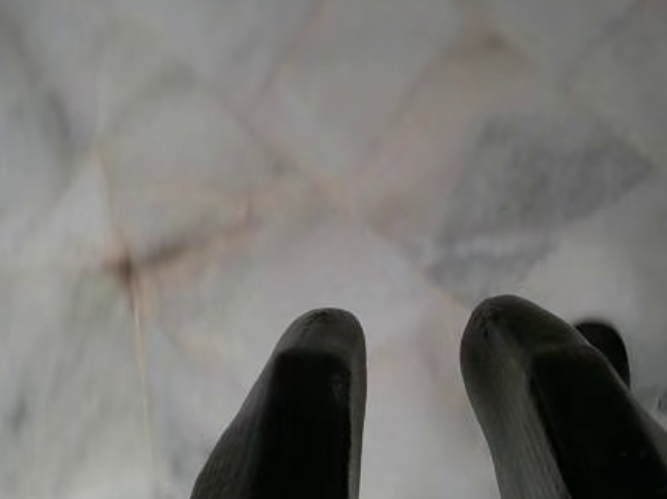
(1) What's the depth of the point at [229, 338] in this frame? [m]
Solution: 0.720 metres
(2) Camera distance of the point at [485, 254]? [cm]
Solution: 67.6 centimetres
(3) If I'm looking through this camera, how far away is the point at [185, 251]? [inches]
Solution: 29.2 inches
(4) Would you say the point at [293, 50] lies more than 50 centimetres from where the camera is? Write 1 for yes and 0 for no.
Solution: 1
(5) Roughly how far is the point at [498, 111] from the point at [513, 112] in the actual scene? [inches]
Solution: 0.7 inches
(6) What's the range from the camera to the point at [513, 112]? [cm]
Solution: 68.7 centimetres
